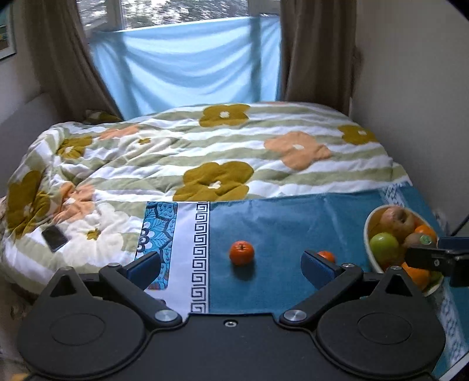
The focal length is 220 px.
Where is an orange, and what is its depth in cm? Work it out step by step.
Location: (241, 251)
Opposite edges: (229, 253), (254, 253)
Size in the image = 254 - 229 = 25 px
True size ≈ 3.8 cm
Depth = focal length * true size / size in the image = 220 * 3.8 / 25 = 33.4 cm
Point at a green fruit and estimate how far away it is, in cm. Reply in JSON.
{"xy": [383, 245], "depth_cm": 28.3}
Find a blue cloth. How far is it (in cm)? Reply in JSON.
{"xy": [154, 69], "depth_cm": 125.9}
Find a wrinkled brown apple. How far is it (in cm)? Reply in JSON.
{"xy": [396, 221], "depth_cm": 29.7}
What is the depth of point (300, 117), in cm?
109.4
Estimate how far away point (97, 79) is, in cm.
114.5
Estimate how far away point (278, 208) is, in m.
0.418
